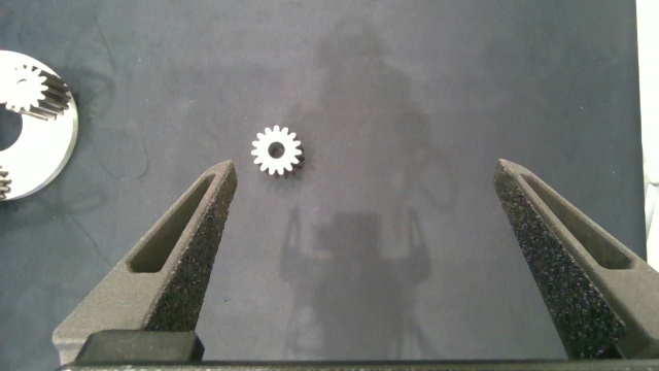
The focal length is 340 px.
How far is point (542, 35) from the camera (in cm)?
31.4
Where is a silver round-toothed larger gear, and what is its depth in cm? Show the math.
Pixel: (278, 145)
Edge pixels: (256, 148), (302, 153)
Apparent size = sqrt((302 - 256)^2 + (153 - 148)^2) = 46 px
Physical size: about 3.9 cm
Depth = focal length * physical size / apparent size = 340 * 3.9 / 46 = 28.8 cm
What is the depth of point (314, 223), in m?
0.303
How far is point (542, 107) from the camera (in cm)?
30.9
